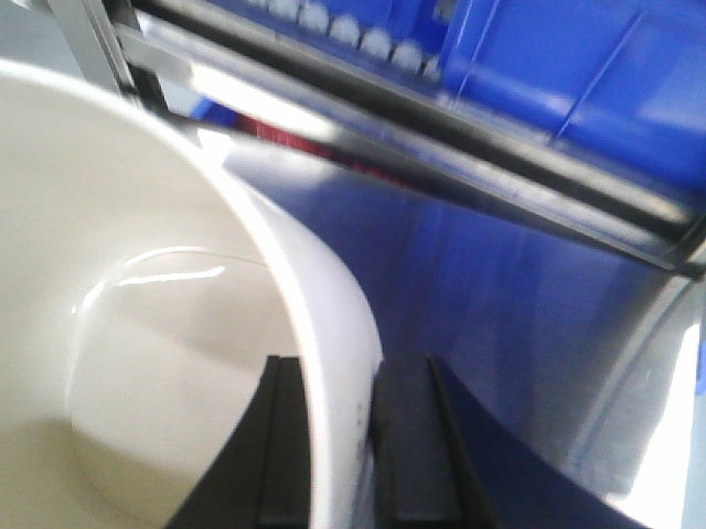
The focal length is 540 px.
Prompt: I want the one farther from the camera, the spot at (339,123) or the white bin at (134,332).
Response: spot at (339,123)

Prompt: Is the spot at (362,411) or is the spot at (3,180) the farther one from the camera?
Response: spot at (3,180)

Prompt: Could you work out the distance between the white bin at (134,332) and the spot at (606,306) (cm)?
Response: 36

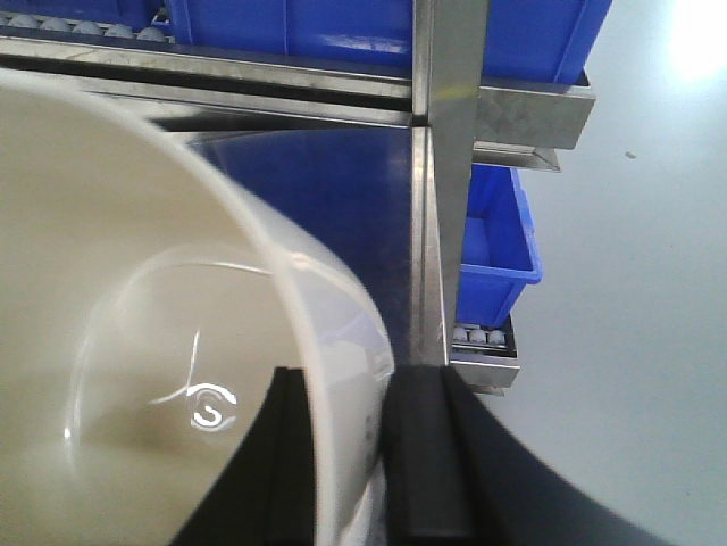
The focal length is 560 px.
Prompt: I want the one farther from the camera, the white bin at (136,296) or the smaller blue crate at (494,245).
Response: smaller blue crate

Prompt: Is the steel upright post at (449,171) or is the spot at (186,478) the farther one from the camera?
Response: steel upright post at (449,171)

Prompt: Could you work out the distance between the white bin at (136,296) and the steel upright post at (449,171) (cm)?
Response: 46

